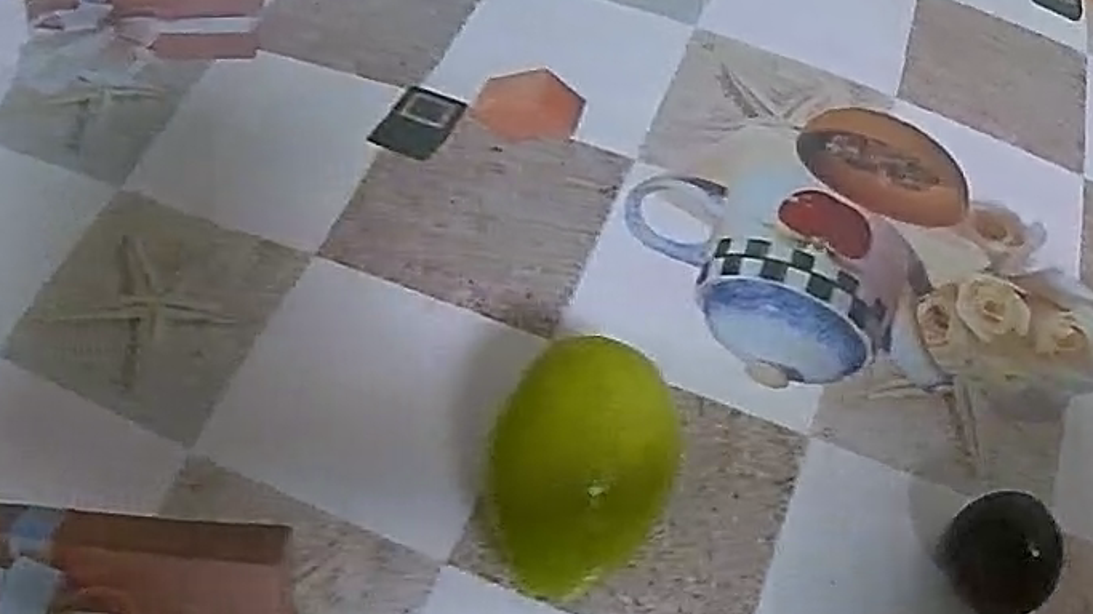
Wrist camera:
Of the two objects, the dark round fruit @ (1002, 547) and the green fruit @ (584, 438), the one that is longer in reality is the green fruit.
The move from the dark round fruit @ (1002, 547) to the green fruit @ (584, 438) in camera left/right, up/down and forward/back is 0.092 m left, 0.025 m up and 0.000 m back.
